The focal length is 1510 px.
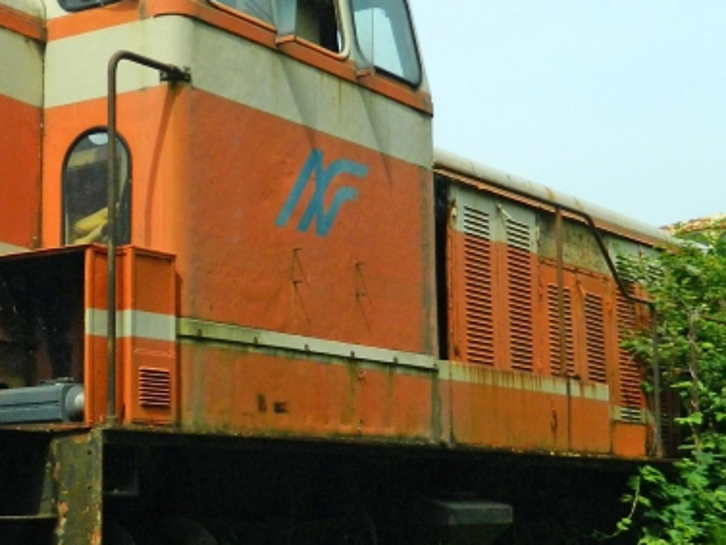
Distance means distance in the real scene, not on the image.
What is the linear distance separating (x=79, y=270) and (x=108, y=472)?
33.5 inches

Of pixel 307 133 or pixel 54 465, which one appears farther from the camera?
pixel 307 133

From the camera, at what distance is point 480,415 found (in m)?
8.35

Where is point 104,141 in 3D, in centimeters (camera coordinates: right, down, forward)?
(-107, -55, 622)

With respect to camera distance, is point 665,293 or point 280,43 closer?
point 280,43

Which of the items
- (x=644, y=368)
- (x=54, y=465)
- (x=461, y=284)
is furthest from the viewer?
(x=644, y=368)

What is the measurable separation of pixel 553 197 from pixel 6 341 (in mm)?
4780

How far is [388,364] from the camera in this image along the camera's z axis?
7.44 m

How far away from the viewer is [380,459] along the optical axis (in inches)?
287

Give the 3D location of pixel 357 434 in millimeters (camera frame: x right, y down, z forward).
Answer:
(-29, 760, 7110)

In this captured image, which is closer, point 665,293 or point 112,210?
point 112,210

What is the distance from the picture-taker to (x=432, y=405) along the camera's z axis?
309 inches

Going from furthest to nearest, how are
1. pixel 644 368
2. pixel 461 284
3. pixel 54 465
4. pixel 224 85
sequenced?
pixel 644 368 > pixel 461 284 > pixel 224 85 > pixel 54 465

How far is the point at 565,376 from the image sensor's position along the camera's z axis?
9.51m

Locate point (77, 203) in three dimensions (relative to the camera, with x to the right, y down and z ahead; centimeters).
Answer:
(-120, -29, 628)

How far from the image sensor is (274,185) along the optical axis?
6680 mm

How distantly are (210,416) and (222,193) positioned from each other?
94 cm

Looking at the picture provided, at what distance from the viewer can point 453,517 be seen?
770 cm

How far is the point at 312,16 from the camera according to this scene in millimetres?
7281

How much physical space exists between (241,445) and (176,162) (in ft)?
3.87

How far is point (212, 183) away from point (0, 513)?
1661 mm

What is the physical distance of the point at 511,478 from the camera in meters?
8.98

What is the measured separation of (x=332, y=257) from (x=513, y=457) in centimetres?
197
